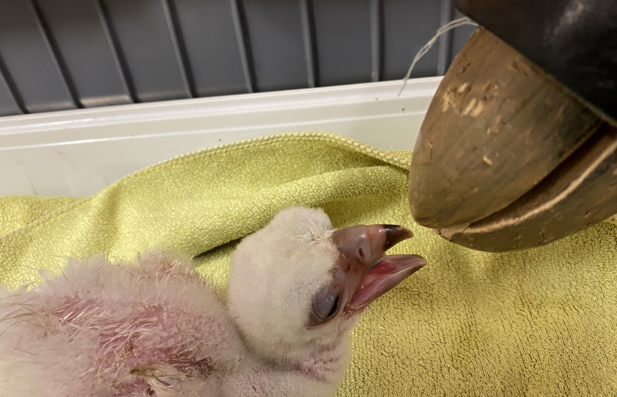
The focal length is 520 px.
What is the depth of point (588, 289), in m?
0.337
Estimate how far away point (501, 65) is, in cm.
18.1
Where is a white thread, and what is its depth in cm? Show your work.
Location: (433, 42)
Endpoints: (396, 95), (466, 16)
Apparent span = sqrt((466 - 396)^2 + (95 - 16)^2) = 106 px
Physical span: about 4.5 cm
Depth = focal length * physical span / apparent span = 520 * 4.5 / 106 = 22.1 cm
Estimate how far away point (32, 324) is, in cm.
23.9
